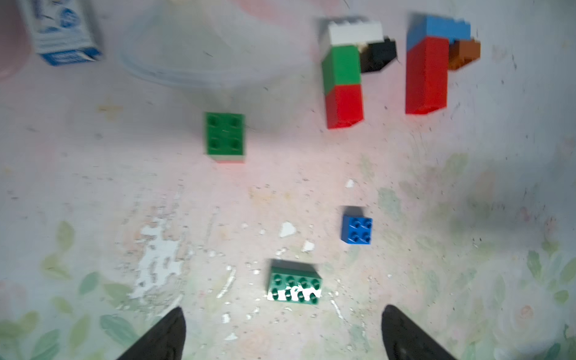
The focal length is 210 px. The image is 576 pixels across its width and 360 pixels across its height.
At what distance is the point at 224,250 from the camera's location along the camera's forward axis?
23.9 centimetres

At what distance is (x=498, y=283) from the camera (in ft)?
1.069

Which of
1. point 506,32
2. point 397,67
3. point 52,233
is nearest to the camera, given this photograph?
point 52,233

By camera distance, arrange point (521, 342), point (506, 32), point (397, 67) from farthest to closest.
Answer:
point (521, 342)
point (506, 32)
point (397, 67)

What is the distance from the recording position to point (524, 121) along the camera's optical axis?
1.070 ft

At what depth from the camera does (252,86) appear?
242 millimetres

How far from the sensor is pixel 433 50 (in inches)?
9.84

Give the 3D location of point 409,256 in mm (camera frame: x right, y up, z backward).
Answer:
(171, -102, -290)

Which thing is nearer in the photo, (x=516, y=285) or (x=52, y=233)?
(x=52, y=233)

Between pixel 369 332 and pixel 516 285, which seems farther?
pixel 516 285

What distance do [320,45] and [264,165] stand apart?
0.152 m

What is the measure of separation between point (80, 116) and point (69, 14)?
0.087 meters

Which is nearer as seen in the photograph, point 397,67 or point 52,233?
point 52,233

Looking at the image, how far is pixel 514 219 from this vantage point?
0.327m

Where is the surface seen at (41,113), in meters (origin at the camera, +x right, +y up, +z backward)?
(-0.244, 0.062, -0.202)

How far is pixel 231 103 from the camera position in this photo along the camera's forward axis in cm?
23.8

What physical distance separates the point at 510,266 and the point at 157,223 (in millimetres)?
519

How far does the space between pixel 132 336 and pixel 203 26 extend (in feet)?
1.092

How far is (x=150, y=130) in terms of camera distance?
22.1 cm

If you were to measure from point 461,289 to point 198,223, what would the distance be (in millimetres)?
391

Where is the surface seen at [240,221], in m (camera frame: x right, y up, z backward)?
(-0.057, -0.047, -0.242)

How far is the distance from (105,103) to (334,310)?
13.80 inches

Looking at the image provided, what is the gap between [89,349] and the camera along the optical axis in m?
0.211
